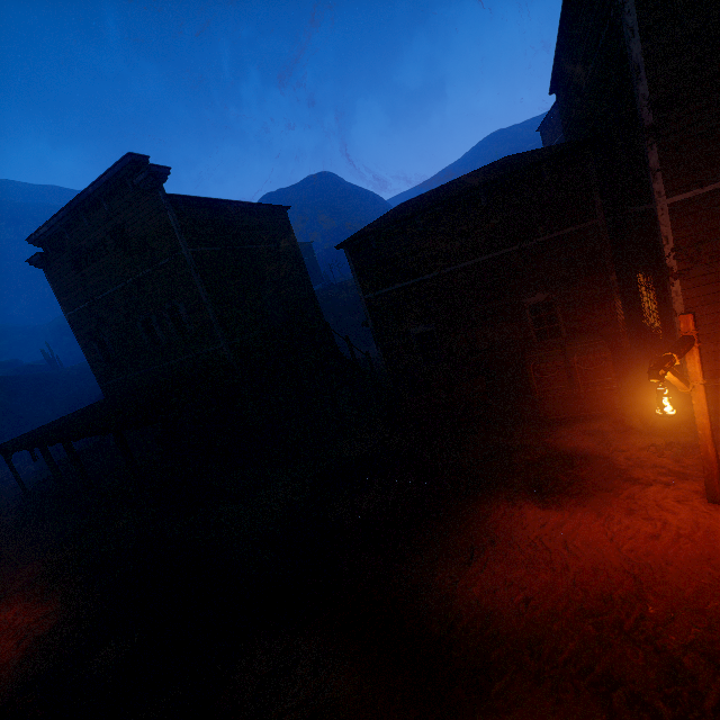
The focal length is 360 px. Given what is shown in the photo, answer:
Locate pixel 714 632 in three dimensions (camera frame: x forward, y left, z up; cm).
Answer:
(447, -441, -339)

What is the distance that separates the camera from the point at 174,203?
46.9ft

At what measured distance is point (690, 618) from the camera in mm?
4695

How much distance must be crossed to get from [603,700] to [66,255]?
23.4 metres

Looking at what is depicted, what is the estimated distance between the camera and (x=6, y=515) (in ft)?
64.3

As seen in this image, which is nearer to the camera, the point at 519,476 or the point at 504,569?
the point at 504,569

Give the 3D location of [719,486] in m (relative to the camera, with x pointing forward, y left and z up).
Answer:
(6.03, -6.02, -2.12)

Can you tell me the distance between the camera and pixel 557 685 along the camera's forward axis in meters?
4.47

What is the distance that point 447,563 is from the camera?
6.83m

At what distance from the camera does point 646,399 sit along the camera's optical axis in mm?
9742

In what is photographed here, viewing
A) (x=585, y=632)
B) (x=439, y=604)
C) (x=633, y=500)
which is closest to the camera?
(x=585, y=632)

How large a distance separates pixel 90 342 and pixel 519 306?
2059 centimetres

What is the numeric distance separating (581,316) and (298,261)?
49.0ft

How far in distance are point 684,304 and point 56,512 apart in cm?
2477

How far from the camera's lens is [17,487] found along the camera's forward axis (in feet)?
83.6

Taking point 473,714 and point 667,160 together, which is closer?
point 473,714

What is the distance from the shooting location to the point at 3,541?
52.1ft

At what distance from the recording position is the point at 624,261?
1133 cm

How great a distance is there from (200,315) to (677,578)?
51.8 feet

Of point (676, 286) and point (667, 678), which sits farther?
point (676, 286)

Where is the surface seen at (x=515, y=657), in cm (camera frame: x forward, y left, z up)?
(492, -213, -407)

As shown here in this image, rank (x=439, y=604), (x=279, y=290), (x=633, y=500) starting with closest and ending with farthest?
(x=439, y=604), (x=633, y=500), (x=279, y=290)

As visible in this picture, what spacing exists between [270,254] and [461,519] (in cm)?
1577
